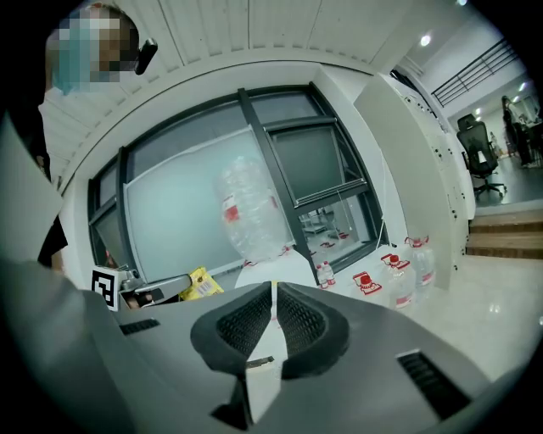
Find the distance between the point at 199,285 and point 198,130. Round it.
about 164 cm
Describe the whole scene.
A wide, fisheye view shows a bright indoor space with a large dark-framed window and white walls. Clear plastic bottles with red labels stand near the window, and a gripper with dark fingers is in the foreground. A person with a blurred face is at the upper left, and wooden steps lead up to another area on the right.
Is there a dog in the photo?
No, there isn't.
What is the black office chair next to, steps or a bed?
Steps
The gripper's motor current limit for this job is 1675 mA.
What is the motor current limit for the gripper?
The gripper's motor current limit is 1675 mA.
